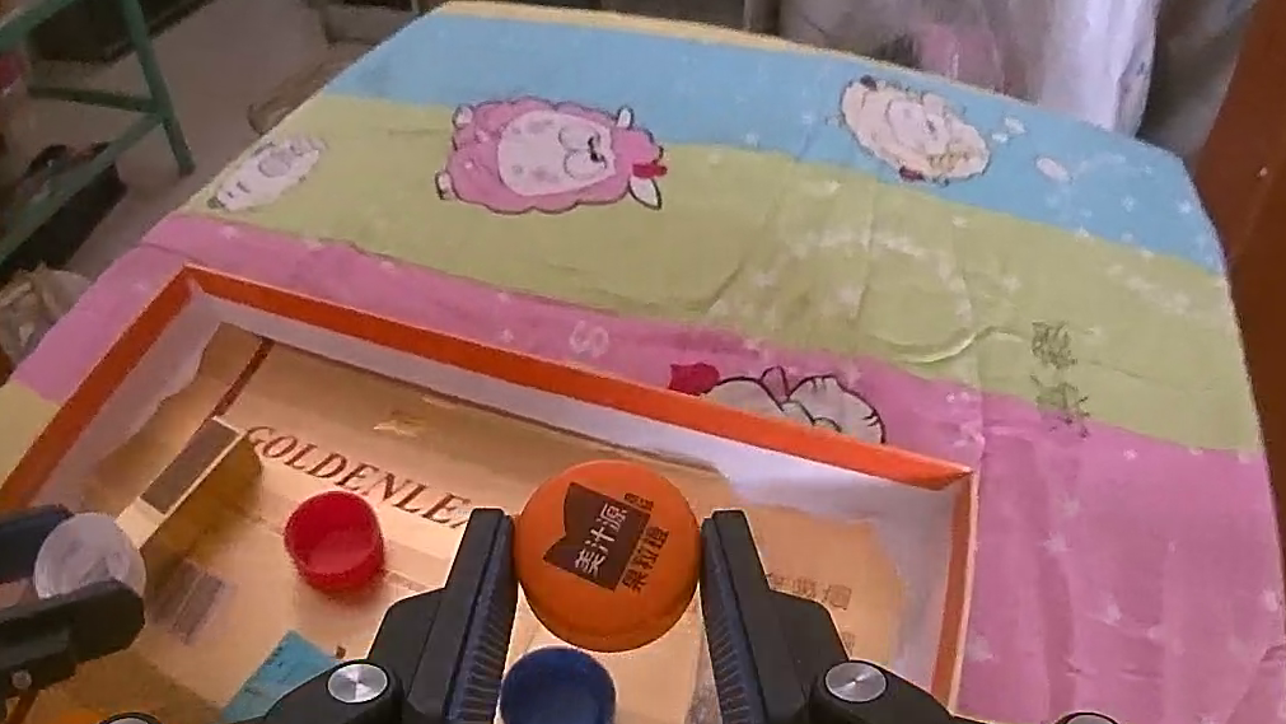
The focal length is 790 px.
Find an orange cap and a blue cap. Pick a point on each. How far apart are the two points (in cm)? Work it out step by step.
Orange cap: at (603, 540), depth ≈ 11.7 cm
Blue cap: at (553, 695), depth ≈ 19.1 cm
Gap across the image ≈ 6.6 cm
Depth gap = 19.1 − 11.7 = 7.4 cm
Distance = √(gap across the image² + depth gap²) = √(6.6² + 7.4²) = 9.9 cm
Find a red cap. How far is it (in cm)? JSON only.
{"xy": [335, 546], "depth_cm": 22.9}
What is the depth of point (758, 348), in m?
0.295
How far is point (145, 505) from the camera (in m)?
0.220
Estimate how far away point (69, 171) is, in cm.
139.3
